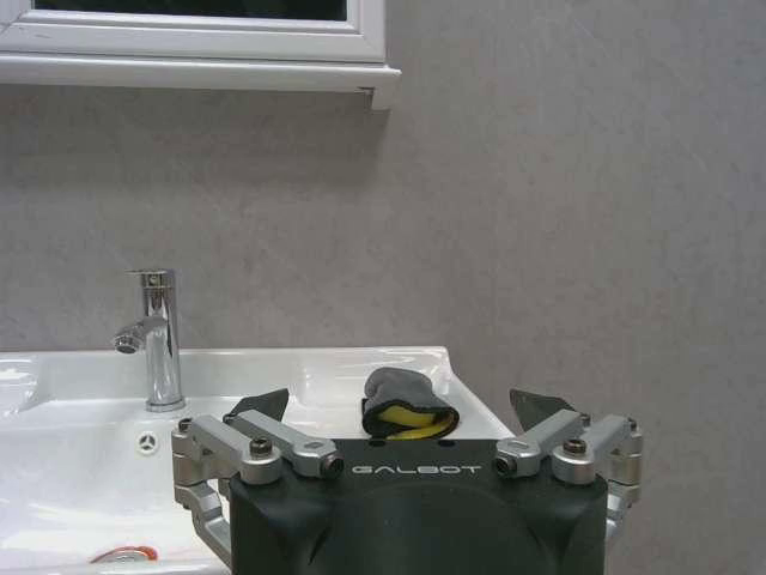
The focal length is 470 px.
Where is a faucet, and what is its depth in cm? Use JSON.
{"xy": [156, 342], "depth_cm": 60.7}
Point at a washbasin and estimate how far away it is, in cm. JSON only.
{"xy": [86, 478], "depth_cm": 55.9}
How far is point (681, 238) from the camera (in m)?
0.734
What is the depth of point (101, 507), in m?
0.549
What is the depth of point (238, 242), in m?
0.690
